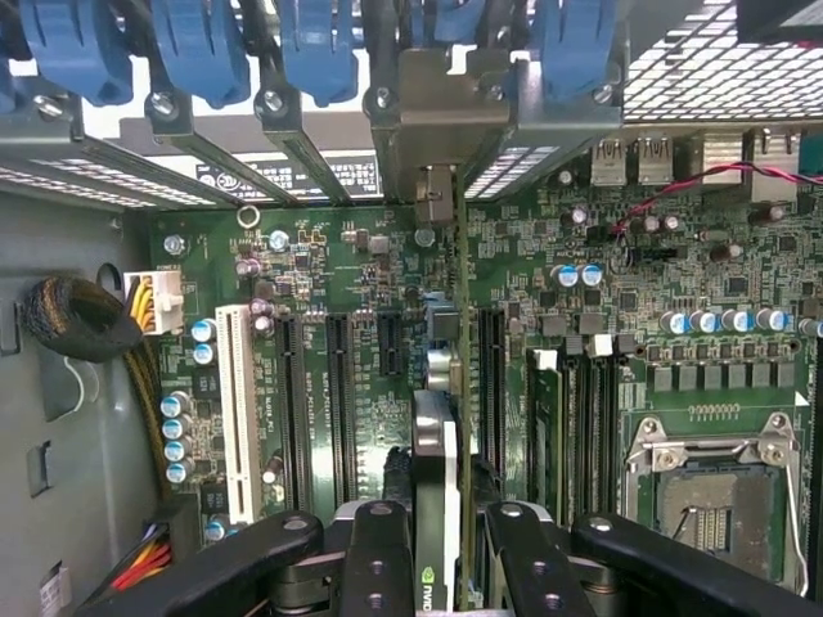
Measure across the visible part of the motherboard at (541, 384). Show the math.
True size ≈ 27.3 cm
Edge pixels: (162, 378), (814, 389)
Apparent size = √((814 − 162)² + (389 − 378)²) = 652 px
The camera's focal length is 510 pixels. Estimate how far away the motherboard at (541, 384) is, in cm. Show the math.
Distance from the camera = focal length × true size / apparent size = 510 × 27.3 / 652 = 21.4 cm
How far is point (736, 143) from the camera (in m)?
0.176
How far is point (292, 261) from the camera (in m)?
0.203
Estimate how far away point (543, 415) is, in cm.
20.5
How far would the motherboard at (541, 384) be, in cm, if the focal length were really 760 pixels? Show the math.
Distance from the camera = focal length × true size / apparent size = 760 × 27.3 / 652 = 31.8 cm
